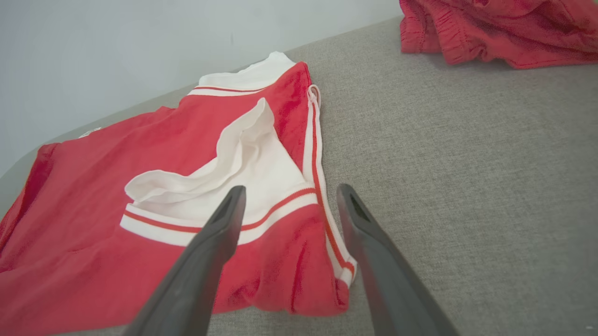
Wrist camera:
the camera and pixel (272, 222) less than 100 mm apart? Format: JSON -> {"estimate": false}
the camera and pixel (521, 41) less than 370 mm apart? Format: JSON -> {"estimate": true}
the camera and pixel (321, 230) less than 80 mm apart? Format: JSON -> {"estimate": false}
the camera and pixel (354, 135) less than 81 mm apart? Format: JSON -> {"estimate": false}
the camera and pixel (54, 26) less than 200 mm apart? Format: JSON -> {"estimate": false}
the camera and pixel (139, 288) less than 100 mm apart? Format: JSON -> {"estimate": false}
